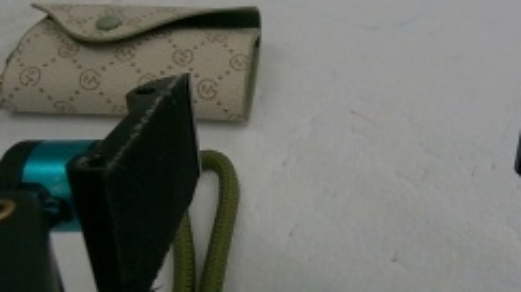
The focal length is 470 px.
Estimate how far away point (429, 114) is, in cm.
21.7
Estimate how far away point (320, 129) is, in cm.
20.6
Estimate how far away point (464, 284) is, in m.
0.16
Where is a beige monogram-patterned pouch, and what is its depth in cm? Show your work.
Position in the image: (99, 48)
Edges: (7, 61), (256, 64)
Size in pixels = √((256 − 7)² + (64 − 61)²) = 249 px
True size ≈ 10.2 cm
Depth = focal length × true size ÷ size in pixels = 470 × 10.2 ÷ 249 = 19.3 cm
